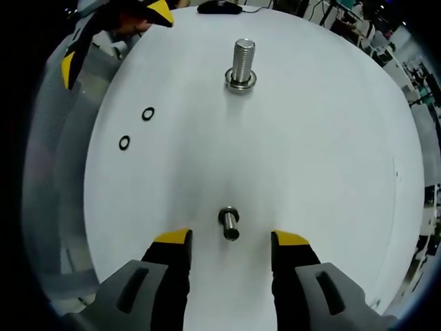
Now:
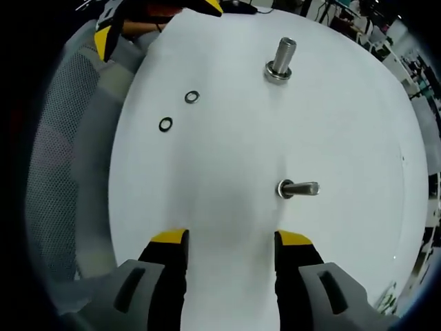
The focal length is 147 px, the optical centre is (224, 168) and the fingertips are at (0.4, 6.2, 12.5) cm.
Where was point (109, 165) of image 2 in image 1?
[85, 177]
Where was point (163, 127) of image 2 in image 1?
[122, 145]
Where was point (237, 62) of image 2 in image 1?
[200, 71]
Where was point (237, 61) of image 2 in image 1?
[200, 70]
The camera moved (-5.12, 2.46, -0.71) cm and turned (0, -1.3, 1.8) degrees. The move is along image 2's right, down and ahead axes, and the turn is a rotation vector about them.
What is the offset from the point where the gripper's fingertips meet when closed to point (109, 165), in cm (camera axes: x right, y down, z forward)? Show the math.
Same point in image 1: (85, 177)
Lens distortion: too large to triangulate
Estimated depth: about 16.6 cm
Right of the camera: about -16.8 cm
Down from the camera: about -0.5 cm
Offset = (right, down, depth) - fingertips = (-16.8, -0.5, 16.6) - (0.4, 6.2, 12.5) = (-17.2, -6.7, 4.1) cm
If I closed now, would that point be between the fingertips? no
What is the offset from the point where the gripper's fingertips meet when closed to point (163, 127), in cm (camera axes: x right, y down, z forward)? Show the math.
Same point in image 1: (122, 145)
Lens distortion: too large to triangulate
Estimated depth: about 15.7 cm
Right of the camera: about -7.3 cm
Down from the camera: about -4.9 cm
Offset = (right, down, depth) - fingertips = (-7.3, -4.9, 15.7) - (0.4, 6.2, 12.5) = (-7.7, -11.1, 3.2) cm
If I closed now, would that point be between the fingertips? no
